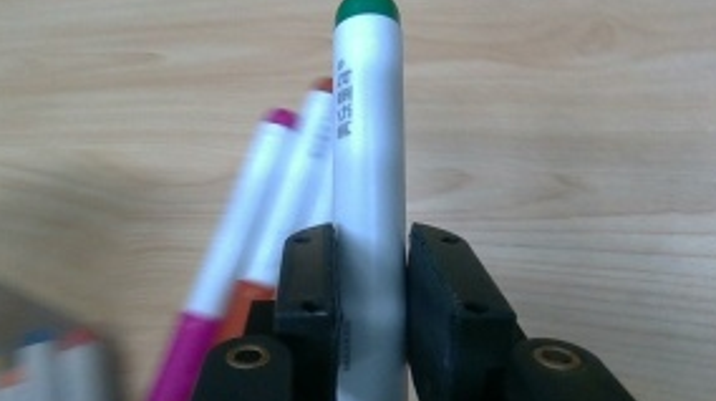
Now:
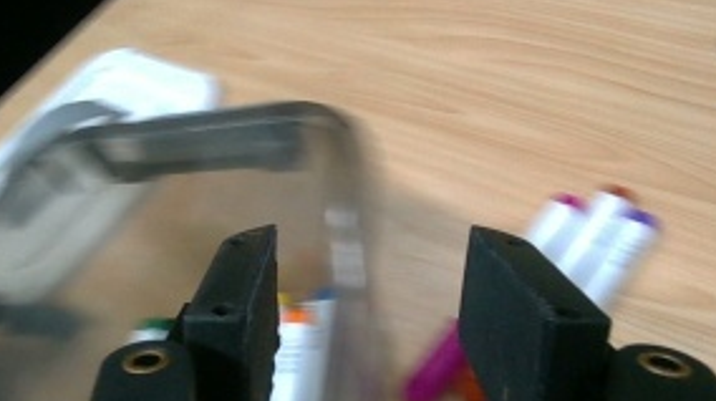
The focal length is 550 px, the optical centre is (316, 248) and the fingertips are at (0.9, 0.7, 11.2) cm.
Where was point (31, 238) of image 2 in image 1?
out of view
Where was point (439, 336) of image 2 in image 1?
[173, 337]
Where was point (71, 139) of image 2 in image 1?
out of view
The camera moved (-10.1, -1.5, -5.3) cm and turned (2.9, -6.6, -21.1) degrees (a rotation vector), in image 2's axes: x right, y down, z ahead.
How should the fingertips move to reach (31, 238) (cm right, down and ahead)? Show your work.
Match in image 1: out of view, so can't triangulate
Estimated depth ≈ 24.3 cm
Right of the camera = (x - centre x) × depth / focal length = (31 - 316) × 24.3 / 550 = -12.6 cm
Down from the camera = (y - centre y) × depth / focal length = (238 - 248) × 24.3 / 550 = -0.4 cm
From the fingertips = (right, down, depth) - fingertips = (-12.6, -0.4, 24.3) - (0.9, 0.7, 11.2) = (-13.5, -1.1, 13.1) cm
Is that point where the fingertips would close? no
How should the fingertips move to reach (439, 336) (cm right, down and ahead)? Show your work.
Match in image 1: (173, 337)
Lens distortion: small
With the camera's turn undone = (173, 337) rotated by (-2.9, 6.6, 21.1) degrees = (210, 317)
Disparity in x = 210 - 439 = -229 px
Pixels from centre = 210 - 316 = -106 px
Depth = (focal length × move right - pixels from centre × move ahead) / disparity = (550 × (-10.1) - (-106) × (-5.3)) / (-229) = (-5555 - 561.8) / (-229) = -6116.8 / (-229) = 26.7 cm
Right of the camera = (x - centre x) × depth / focal length = (439 - 316) × 26.7 / 550 = 6.0 cm
Down from the camera = (y - centre y) × depth / focal length = (336 - 248) × 26.7 / 550 = 4.3 cm
From the fingertips = (right, down, depth) - fingertips = (6.0, 4.3, 26.7) - (0.9, 0.7, 11.2) = (5.1, 3.6, 15.5) cm
Is that point where the fingertips would close? no
